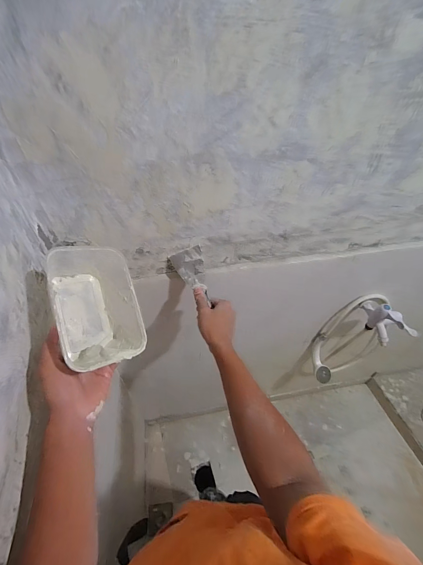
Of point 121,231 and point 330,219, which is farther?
point 330,219

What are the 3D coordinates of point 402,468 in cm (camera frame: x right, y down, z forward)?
(93.0, 90.2, 141.7)

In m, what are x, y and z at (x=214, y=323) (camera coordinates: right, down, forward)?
(0.005, 0.079, 0.544)

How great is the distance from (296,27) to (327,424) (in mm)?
1585

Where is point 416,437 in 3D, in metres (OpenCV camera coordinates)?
(0.996, 0.751, 1.407)

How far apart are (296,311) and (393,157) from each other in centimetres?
60.7

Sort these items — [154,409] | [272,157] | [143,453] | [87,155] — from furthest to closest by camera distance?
[154,409], [143,453], [272,157], [87,155]

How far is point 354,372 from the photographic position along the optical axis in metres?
1.527

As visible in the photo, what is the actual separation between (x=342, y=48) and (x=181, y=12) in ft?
0.743

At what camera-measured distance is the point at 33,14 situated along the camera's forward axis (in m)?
0.270

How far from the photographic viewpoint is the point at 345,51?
36.9 cm

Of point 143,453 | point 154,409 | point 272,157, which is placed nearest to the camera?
point 272,157

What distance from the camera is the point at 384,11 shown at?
13.55 inches

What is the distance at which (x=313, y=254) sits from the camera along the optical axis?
0.674 metres

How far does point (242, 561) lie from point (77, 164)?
51.0 centimetres

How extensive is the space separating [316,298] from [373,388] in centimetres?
92.3

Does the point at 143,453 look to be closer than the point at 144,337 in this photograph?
No

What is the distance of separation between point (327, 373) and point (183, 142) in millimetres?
984

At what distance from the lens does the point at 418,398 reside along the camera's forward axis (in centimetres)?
147.6

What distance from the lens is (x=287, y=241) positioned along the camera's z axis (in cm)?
62.7

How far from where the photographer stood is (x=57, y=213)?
0.449 metres

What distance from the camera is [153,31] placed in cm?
30.3
